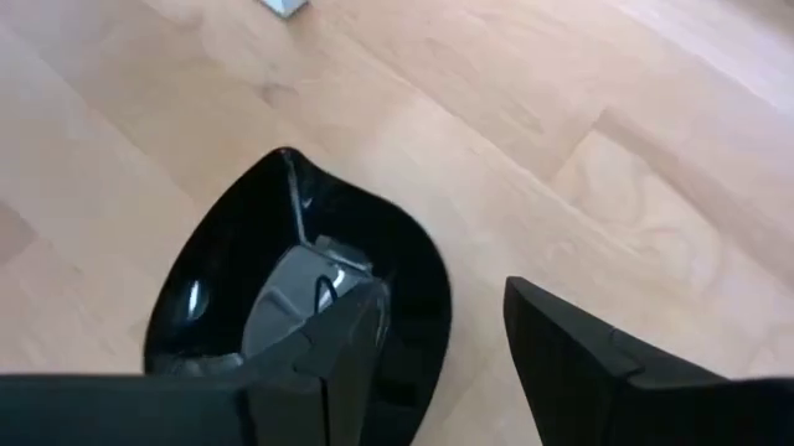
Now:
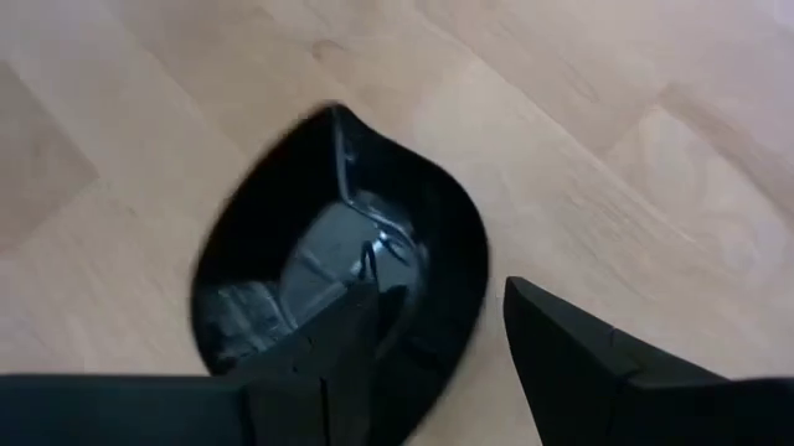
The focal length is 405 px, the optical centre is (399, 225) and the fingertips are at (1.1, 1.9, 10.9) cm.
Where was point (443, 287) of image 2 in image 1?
[408, 322]
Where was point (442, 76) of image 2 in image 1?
[392, 114]
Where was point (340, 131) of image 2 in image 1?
[294, 177]
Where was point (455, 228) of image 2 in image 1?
[415, 263]
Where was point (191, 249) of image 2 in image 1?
[147, 308]
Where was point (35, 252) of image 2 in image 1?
out of view
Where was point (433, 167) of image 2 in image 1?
[388, 206]
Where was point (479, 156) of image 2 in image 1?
[432, 190]
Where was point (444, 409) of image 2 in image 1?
[422, 444]
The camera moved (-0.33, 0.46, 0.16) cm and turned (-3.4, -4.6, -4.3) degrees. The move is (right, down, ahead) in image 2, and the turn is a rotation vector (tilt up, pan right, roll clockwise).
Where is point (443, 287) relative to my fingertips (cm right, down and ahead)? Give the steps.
Match in image 1: (408, 322)
Lens distortion: small
With the camera's turn undone = (408, 322) rotated by (3.4, 4.6, 4.3) degrees = (434, 299)
Parallax in y = 299 − 287 = 12 px
Pixels from centre = 299 − 225 = 74 px
Depth = (focal length × move down − pixels from centre × move ahead) ÷ parallax = (405 × 0.46 − 74 × 0.16) ÷ 12 = (186.3 − 11.84) ÷ 12 = 174.46 ÷ 12 = 14.5 cm
Right of the camera = (x − centre x) × depth ÷ focal length = (443 − 399) × 14.5 ÷ 405 = 1.6 cm
Down from the camera = (y − centre y) × depth ÷ focal length = (287 − 225) × 14.5 ÷ 405 = 2.2 cm
From the fingertips = (right, down, depth) − fingertips = (1.6, 2.2, 14.5) − (1.1, 1.9, 10.9) = (0.5, 0.3, 3.6) cm
Is that point where the fingertips would close? no
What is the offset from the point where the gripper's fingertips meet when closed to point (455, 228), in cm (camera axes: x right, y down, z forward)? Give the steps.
Match in image 1: (415, 263)
Lens distortion: small
With the camera's turn undone = (415, 263) rotated by (3.4, 4.6, 4.3) degrees = (446, 241)
Parallax in y = 241 − 228 = 13 px
Pixels from centre = 241 − 225 = 16 px
Depth = (focal length × move down − pixels from centre × move ahead) ÷ parallax = (405 × 0.46 − 16 × 0.16) ÷ 13 = (186.3 − 2.56) ÷ 13 = 183.74 ÷ 13 = 14.1 cm
Right of the camera = (x − centre x) × depth ÷ focal length = (455 − 399) × 14.1 ÷ 405 = 1.9 cm
Down from the camera = (y − centre y) × depth ÷ focal length = (228 − 225) × 14.1 ÷ 405 = 0.1 cm
From the fingertips = (right, down, depth) − fingertips = (1.9, 0.1, 14.1) − (1.1, 1.9, 10.9) = (0.8, -1.8, 3.2) cm
Is that point where the fingertips would close? no
